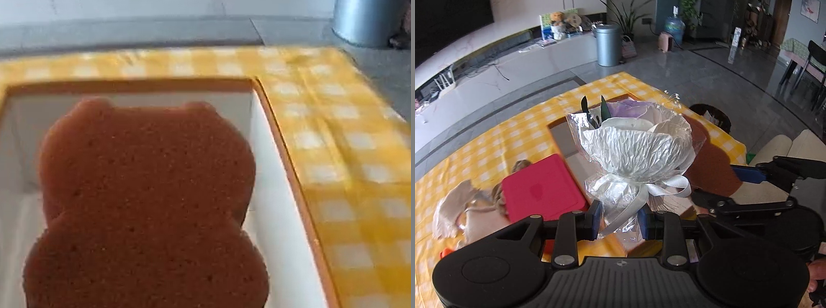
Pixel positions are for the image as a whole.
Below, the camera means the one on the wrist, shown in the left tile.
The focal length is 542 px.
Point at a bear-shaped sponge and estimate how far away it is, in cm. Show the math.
Position in the image: (146, 262)
Opposite edges: (26, 265), (265, 265)
Apparent size = 265 - 26 = 239 px
Actual size ≈ 5.9 cm
Distance from the camera = focal length · actual size / apparent size = 542 · 5.9 / 239 = 13.4 cm
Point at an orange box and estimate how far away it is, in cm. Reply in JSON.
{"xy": [303, 212], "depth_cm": 31.4}
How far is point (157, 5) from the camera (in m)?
1.747
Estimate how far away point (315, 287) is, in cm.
28.6
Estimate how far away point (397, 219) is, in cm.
45.2
